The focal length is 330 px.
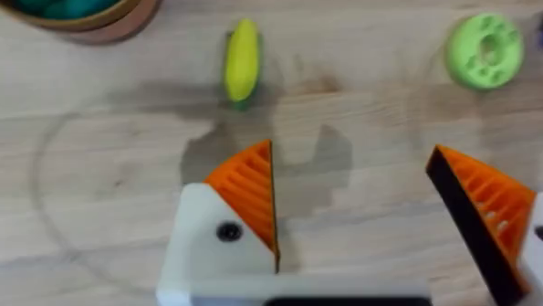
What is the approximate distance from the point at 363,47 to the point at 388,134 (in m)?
0.11

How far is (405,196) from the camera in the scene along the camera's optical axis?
0.41 metres

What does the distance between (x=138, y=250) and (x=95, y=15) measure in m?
0.22

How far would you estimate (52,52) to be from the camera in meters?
0.33

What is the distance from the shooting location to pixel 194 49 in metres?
0.36

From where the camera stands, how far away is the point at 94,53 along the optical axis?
338mm

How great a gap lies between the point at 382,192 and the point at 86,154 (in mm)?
330

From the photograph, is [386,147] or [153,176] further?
[386,147]

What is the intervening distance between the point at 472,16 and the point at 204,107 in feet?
1.19

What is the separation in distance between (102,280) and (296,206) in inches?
8.49

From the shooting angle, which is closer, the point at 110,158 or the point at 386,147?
the point at 110,158

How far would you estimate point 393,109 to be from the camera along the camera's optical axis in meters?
0.41

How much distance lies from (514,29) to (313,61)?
0.869 ft

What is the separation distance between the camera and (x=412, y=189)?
408mm

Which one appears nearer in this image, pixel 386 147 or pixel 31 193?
pixel 31 193

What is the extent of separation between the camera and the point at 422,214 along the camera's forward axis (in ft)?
1.35

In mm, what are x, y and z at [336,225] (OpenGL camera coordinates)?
(76, -85, -388)

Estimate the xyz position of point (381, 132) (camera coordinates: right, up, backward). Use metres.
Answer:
(0.132, 0.024, -0.401)

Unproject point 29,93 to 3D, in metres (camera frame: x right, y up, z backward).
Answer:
(-0.235, 0.058, -0.325)

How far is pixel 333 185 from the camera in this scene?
38.8cm

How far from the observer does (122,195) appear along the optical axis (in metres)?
0.34
